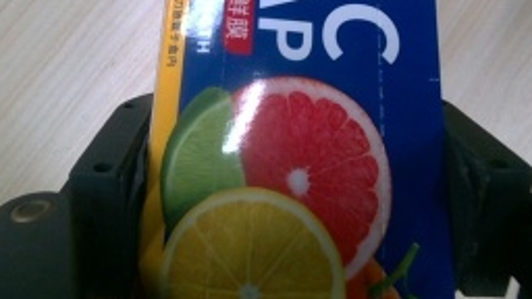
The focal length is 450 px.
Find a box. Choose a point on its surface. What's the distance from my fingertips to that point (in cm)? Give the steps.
Where the fingertips would meet: pixel (275, 125), depth ≈ 11.4 cm
Box: pixel (296, 241), depth ≈ 7.6 cm
Ahead = object depth - fingertip depth = 7.6 - 11.4 = -3.8 cm
Right of the fingertips ≈ 0.0 cm
Down from the fingertips ≈ 1.7 cm
Straight-line distance = sqrt(ahead^2 + right^2 + down^2) = sqrt((-3.8)^2 + 0.0^2 + 1.7^2) = 4.2 cm
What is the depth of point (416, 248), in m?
0.079
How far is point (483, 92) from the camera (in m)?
0.278
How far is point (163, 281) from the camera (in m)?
0.076
